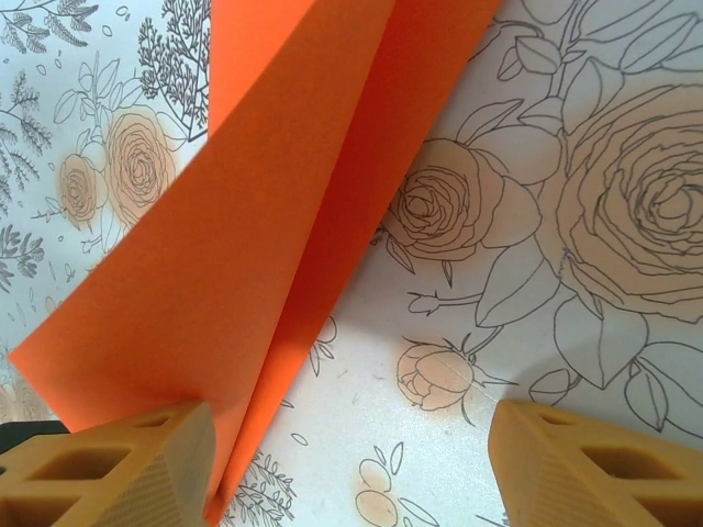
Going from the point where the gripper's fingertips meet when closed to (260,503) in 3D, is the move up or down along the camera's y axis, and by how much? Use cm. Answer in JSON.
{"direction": "down", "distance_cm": 4.5}

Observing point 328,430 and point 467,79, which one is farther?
point 328,430

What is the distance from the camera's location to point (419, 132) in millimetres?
86

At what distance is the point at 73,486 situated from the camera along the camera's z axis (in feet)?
0.197

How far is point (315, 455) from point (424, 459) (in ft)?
0.115

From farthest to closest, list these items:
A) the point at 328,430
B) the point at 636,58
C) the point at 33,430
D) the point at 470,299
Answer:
1. the point at 33,430
2. the point at 328,430
3. the point at 470,299
4. the point at 636,58

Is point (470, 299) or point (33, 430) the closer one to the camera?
point (470, 299)

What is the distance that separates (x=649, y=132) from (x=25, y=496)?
10.9 cm

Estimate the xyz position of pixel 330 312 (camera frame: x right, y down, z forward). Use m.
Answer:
(-0.006, 0.013, 0.109)

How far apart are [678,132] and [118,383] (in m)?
0.108

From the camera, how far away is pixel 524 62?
0.079 meters

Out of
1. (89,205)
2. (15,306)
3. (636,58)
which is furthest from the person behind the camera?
(15,306)

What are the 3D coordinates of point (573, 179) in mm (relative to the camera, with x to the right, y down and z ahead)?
(40, -15, 78)

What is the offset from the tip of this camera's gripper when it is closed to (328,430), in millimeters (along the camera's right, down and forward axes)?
(-7, 13, 26)

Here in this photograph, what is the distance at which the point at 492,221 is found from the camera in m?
0.087

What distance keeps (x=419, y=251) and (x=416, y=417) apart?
41mm

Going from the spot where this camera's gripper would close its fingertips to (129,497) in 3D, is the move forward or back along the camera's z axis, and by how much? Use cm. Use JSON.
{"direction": "back", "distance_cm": 3.2}

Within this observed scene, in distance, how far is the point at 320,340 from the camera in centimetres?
11.6

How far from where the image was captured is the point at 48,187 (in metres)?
0.181

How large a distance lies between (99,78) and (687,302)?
0.178 meters

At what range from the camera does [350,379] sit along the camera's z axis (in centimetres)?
11.3

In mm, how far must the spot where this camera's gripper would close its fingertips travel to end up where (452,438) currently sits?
24

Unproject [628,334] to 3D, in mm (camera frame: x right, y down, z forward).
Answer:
(50, 13, 77)

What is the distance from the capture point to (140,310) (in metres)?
0.076

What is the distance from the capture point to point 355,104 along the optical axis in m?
0.077

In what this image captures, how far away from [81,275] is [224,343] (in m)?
0.125
